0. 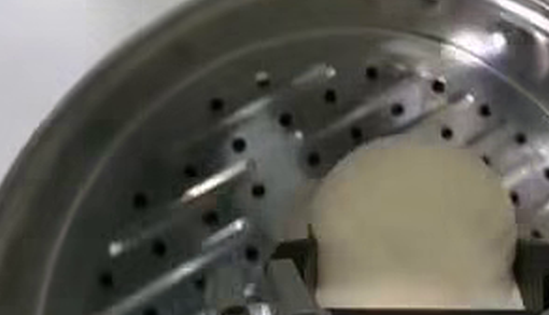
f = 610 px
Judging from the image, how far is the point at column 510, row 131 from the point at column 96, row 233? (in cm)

20 centimetres.

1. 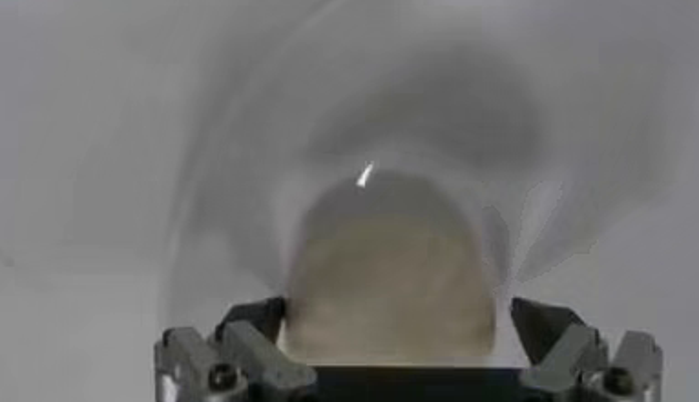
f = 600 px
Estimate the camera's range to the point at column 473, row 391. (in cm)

16 centimetres.

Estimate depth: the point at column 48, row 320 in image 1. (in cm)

25 centimetres.

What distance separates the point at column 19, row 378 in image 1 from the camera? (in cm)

25 centimetres.

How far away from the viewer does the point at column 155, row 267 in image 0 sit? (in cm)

29 centimetres.

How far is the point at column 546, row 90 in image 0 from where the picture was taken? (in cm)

28 centimetres.

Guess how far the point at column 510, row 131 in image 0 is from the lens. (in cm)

30 centimetres.

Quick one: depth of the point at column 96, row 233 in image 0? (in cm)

28 centimetres.

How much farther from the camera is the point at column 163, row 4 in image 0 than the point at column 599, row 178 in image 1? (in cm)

22 centimetres.

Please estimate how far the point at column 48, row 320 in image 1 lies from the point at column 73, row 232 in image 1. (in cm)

4 centimetres.

